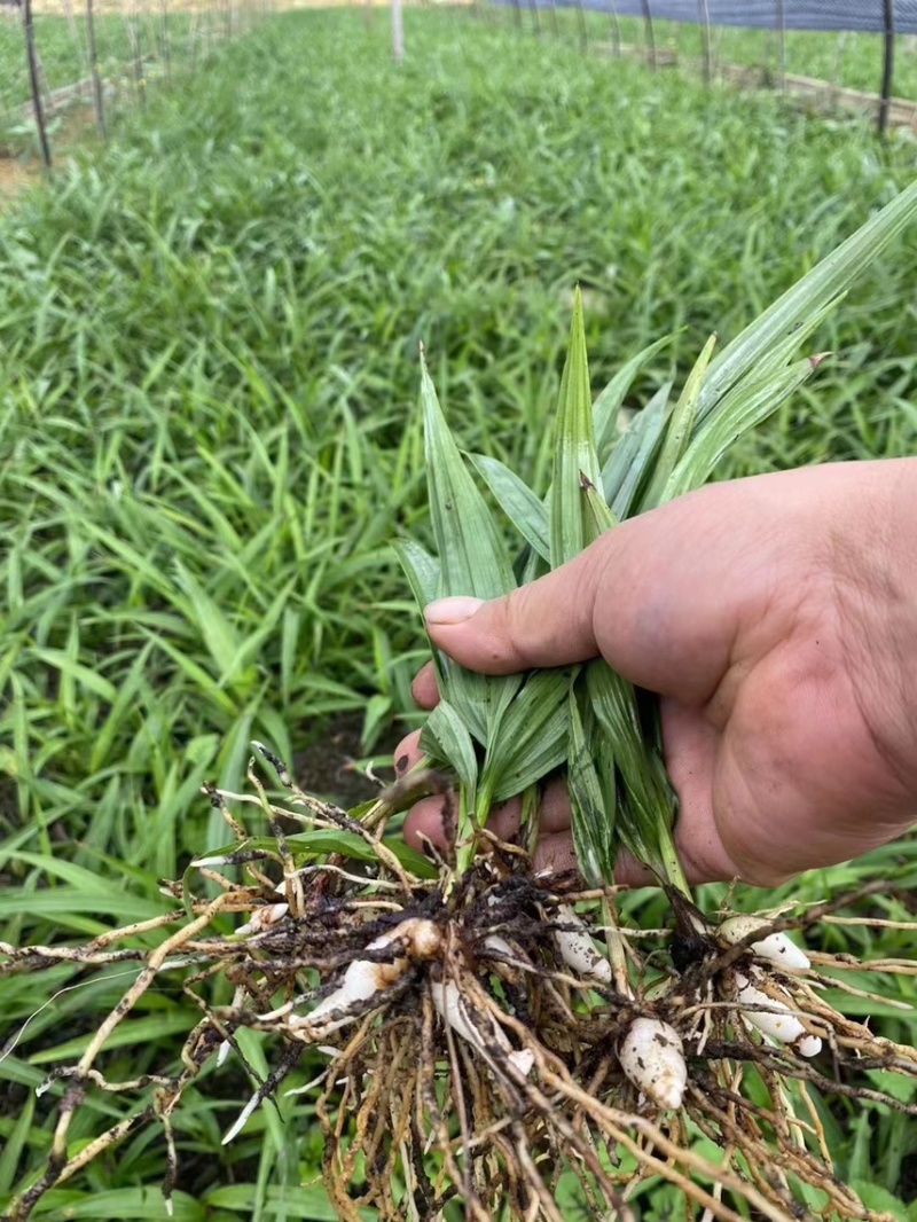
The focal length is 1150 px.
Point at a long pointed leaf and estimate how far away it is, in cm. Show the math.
Position in the image: (572, 447)
Opposite edges: (563, 562), (578, 289)
Apparent size = sqrt((578 - 563)^2 + (562 - 289)^2) = 273 px
True size ≈ 9.2 cm
Distance = focal length * true size / apparent size = 1150 * 9.2 / 273 = 38.8 cm
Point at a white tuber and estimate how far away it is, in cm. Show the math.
Position in the image: (374, 973)
Opposite edges: (291, 1025), (436, 925)
Apparent size = sqrt((436 - 291)^2 + (1025 - 925)^2) = 176 px
True size ≈ 4.8 cm
Distance = focal length * true size / apparent size = 1150 * 4.8 / 176 = 31.4 cm
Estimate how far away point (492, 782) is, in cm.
36.8
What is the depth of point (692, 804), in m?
0.369
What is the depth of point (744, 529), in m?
0.334
